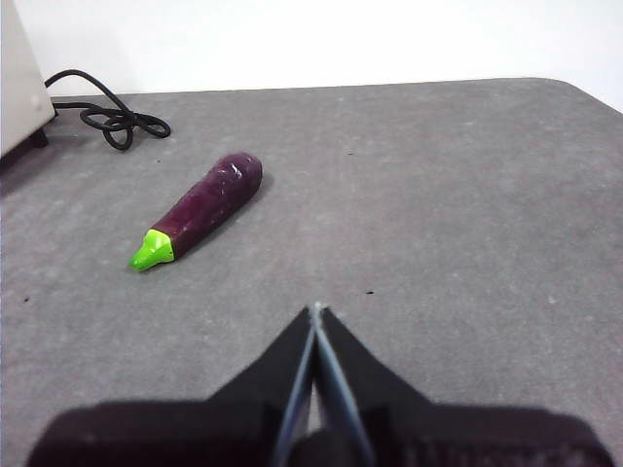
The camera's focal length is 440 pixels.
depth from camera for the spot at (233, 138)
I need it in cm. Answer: 56cm.
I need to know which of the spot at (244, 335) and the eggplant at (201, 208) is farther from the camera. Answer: The eggplant at (201, 208).
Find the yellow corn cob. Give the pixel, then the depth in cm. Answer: The camera can't see the yellow corn cob from here.
